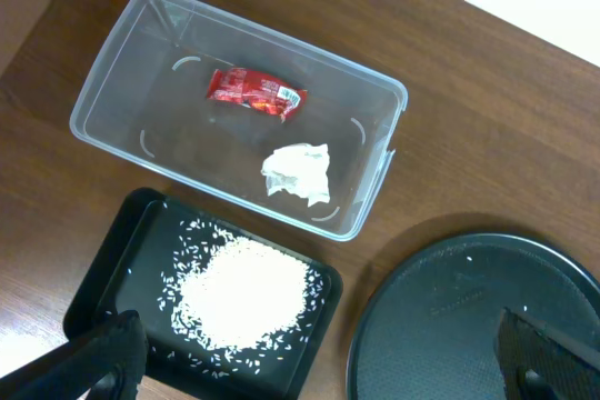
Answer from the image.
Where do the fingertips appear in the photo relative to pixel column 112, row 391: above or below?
Above
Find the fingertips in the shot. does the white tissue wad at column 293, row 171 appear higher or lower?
Higher
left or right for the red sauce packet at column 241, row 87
Left
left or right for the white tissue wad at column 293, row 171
Left
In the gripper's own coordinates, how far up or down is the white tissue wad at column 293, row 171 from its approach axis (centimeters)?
8.9 centimeters down
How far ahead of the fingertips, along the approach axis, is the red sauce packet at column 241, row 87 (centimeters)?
About 39.0 centimeters
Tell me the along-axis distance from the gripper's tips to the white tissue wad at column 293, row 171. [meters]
About 0.336 meters
